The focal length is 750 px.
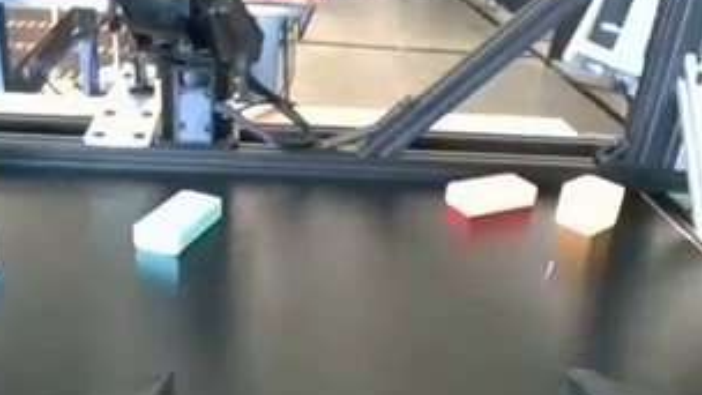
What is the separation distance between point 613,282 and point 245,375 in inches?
9.56

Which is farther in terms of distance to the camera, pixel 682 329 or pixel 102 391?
pixel 682 329

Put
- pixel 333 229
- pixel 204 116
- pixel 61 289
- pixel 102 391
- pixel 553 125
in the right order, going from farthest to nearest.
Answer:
pixel 553 125 → pixel 204 116 → pixel 333 229 → pixel 61 289 → pixel 102 391

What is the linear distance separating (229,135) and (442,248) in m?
0.199

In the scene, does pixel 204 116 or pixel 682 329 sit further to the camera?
pixel 204 116

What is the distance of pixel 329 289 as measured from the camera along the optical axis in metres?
0.426

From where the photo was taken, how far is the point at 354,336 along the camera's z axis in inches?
15.19

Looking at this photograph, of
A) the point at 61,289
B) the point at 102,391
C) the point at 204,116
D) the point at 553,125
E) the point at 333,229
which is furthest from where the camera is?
the point at 553,125

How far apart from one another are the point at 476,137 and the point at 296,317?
0.971 feet

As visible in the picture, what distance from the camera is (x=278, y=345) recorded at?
37.0 centimetres

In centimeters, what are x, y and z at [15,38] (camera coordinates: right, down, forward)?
(-79.1, -37.2, 175.3)

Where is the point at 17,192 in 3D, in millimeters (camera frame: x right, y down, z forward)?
(-230, -3, 504)

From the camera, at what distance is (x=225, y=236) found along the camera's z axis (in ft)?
1.547

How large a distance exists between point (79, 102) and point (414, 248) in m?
0.342

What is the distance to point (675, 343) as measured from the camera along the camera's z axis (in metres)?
0.409

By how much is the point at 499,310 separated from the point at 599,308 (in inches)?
2.40

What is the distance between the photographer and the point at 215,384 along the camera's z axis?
33.8 cm

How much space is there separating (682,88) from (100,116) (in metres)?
0.445

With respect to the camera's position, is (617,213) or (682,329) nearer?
(682,329)

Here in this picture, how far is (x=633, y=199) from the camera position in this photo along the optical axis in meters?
0.591

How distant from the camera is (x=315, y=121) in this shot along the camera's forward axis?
0.660m

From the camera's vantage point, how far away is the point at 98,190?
520mm

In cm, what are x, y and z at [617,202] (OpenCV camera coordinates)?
(18.6, 0.5, 53.7)
